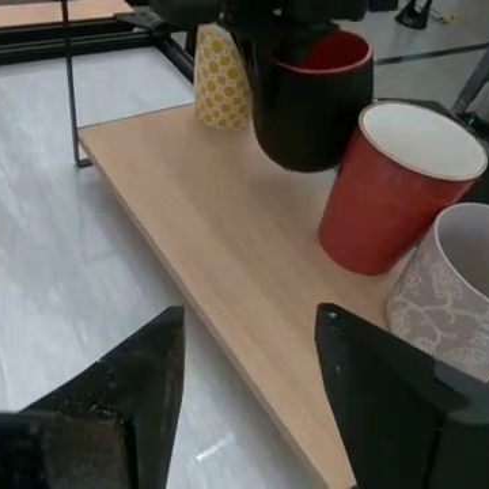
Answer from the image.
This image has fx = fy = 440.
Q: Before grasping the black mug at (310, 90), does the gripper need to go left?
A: no
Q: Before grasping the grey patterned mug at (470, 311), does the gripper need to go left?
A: no
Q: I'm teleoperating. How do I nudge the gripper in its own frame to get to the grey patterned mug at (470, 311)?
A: right 147 mm; down 72 mm; forward 136 mm
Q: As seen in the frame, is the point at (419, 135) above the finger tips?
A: yes
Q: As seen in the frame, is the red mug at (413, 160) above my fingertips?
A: yes
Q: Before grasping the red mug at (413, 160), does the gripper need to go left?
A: no
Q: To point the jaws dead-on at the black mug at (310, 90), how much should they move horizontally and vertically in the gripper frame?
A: right 67 mm; up 50 mm
